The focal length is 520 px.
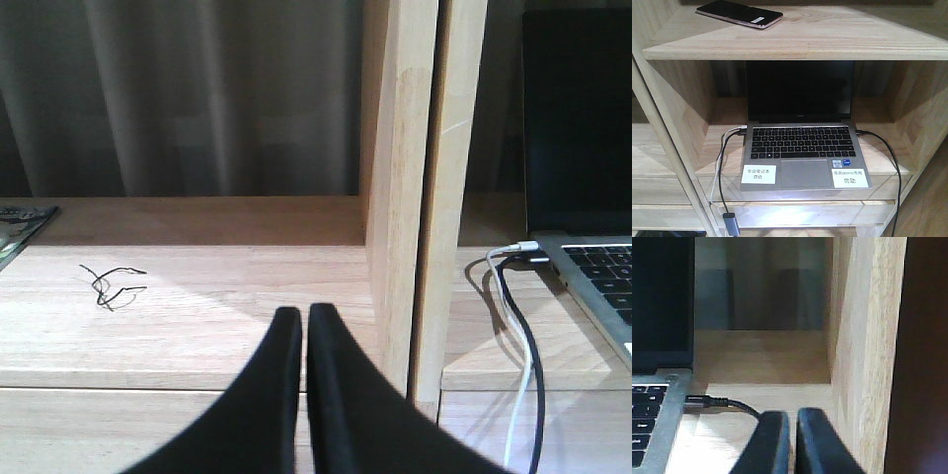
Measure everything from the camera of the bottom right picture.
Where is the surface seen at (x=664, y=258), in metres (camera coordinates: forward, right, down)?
(0.501, -0.123, -0.095)

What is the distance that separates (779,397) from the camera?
48.5 cm

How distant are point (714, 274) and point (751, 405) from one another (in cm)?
27.7

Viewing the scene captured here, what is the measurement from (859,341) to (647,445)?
187 mm

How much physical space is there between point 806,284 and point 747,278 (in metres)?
0.082

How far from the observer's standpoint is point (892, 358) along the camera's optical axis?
0.300 metres

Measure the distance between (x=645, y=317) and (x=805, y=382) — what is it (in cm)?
16.8

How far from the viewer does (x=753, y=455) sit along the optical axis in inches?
3.68

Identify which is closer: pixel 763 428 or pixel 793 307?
pixel 763 428

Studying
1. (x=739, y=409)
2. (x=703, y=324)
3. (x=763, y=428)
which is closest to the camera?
(x=763, y=428)

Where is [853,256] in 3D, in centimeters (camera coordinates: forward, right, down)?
(34.2, 4.3, -6.6)

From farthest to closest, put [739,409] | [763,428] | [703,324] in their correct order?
[703,324] → [739,409] → [763,428]

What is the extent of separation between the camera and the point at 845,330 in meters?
0.379

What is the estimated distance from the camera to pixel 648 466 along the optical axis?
1.239 feet

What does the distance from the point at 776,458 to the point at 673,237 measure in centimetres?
44.4

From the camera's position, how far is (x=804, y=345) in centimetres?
58.2

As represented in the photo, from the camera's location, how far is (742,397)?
0.486 m

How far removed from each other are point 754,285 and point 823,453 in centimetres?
62.1

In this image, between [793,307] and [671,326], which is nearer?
[671,326]

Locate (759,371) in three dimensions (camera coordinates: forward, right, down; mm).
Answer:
(529, -30, 17)

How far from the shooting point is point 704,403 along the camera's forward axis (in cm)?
45.1

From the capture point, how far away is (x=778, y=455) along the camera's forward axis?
94 mm

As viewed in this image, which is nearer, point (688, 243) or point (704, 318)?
point (688, 243)
